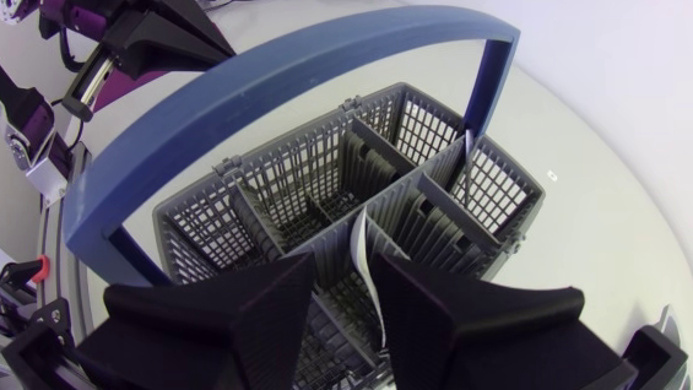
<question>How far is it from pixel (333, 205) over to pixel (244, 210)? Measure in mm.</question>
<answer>96 mm</answer>
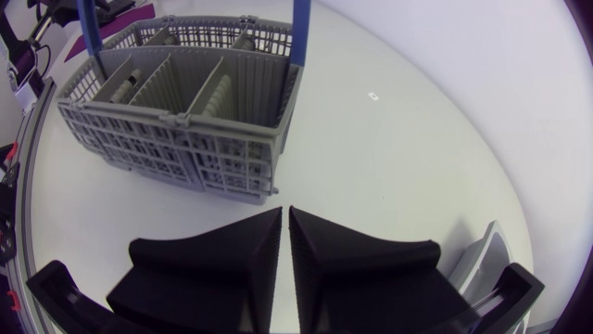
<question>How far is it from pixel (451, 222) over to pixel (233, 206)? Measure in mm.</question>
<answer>289 mm</answer>
